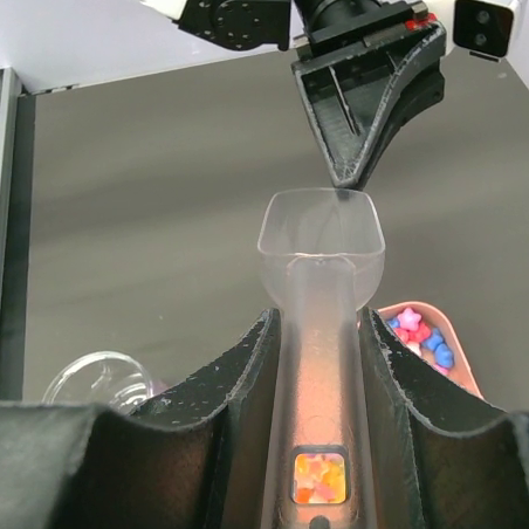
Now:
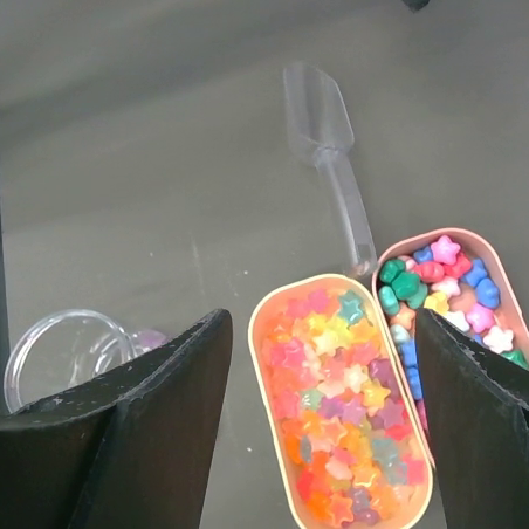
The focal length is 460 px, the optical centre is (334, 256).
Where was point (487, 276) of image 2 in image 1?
[443, 342]
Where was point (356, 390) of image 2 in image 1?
hidden
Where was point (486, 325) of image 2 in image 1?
hidden
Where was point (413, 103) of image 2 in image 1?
[383, 207]
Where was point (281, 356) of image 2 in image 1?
hidden
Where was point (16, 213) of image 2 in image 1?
[41, 279]
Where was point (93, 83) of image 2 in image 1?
[120, 177]
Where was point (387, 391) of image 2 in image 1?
hidden
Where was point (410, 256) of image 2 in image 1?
hidden
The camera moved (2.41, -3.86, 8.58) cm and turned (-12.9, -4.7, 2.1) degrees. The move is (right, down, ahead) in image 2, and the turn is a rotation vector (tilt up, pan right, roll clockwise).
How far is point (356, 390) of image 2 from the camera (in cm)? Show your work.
Same point in image 1: hidden, so can't triangulate
Depth by eye ≈ 35.3 cm
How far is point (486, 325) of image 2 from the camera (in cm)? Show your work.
Same point in image 1: hidden, so can't triangulate
Depth by eye ≈ 36.8 cm
